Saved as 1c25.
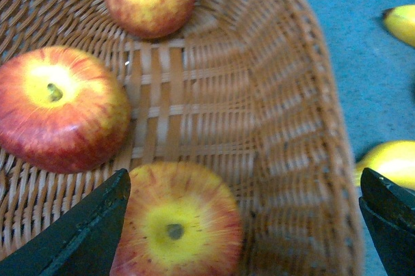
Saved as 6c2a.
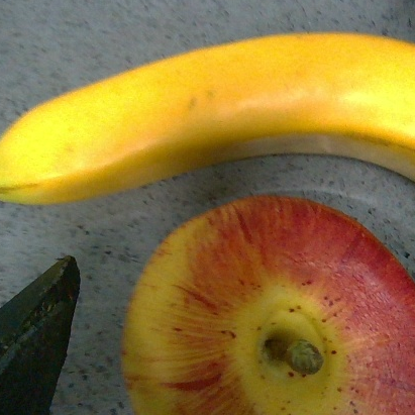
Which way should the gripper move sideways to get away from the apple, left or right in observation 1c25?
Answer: right
